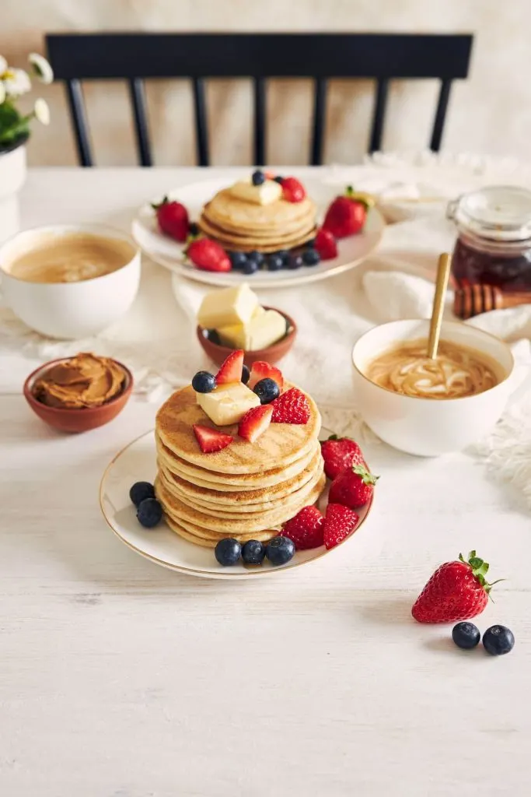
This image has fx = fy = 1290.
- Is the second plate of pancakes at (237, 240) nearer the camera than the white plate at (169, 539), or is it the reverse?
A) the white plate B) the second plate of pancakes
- A)
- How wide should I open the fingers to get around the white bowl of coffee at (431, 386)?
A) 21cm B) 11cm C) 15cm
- B)
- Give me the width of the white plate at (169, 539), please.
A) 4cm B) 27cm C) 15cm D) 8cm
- C)
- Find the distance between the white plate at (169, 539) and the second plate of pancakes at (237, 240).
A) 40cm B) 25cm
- A)
